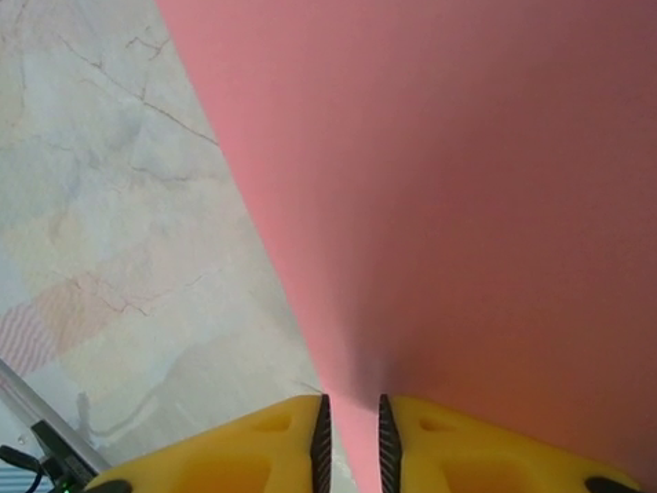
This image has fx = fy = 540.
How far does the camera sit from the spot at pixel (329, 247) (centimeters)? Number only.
8.5

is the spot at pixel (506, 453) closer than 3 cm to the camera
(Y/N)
N

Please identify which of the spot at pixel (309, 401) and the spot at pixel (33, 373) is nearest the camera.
spot at pixel (309, 401)

